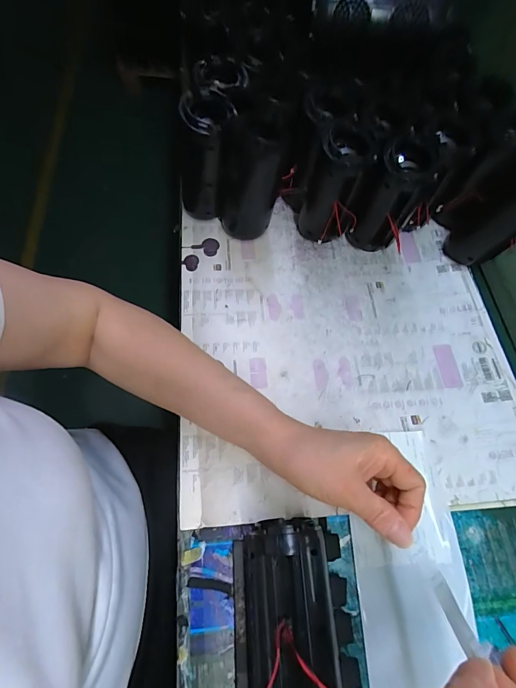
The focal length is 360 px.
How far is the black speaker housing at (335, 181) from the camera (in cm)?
44.4
